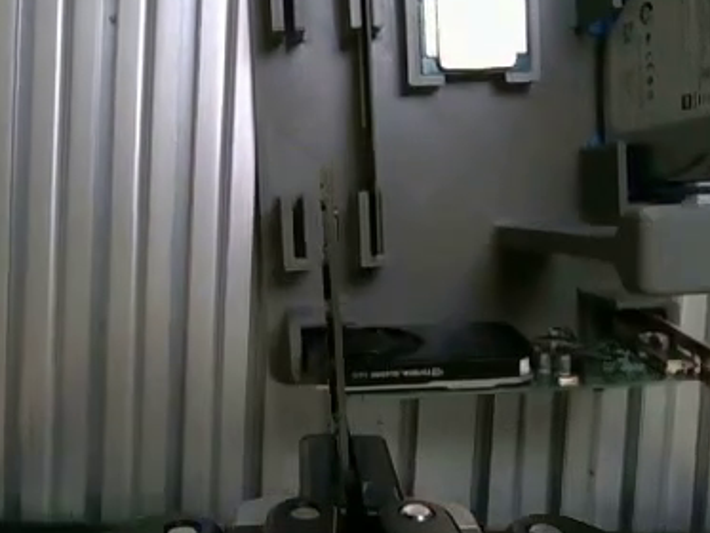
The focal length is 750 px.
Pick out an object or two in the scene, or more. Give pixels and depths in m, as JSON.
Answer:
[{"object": "processor chip", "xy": [476, 23], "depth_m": 0.360}, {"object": "expansion card", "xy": [535, 358], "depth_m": 0.318}]

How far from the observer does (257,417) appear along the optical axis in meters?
0.378

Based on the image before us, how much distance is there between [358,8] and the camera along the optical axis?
0.343m

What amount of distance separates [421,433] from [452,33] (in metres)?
0.200

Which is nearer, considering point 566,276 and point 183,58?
point 183,58

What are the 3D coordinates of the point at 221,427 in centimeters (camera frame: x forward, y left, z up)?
(37.3, 6.7, -8.1)

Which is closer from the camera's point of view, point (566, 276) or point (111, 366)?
point (111, 366)

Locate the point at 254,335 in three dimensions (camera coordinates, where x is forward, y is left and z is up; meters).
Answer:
(0.375, 0.051, -0.035)

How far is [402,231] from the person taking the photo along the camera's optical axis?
37.4 cm

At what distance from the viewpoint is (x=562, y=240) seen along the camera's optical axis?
0.301 metres

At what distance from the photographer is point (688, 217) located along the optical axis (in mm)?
246

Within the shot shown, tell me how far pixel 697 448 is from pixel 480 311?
146mm

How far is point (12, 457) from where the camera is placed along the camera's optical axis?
1.166 feet

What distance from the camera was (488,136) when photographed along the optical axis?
0.378 meters

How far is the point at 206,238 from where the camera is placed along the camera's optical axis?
36.5cm

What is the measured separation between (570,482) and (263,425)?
165mm

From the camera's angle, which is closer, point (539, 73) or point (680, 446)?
point (539, 73)

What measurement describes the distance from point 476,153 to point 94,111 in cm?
18.9
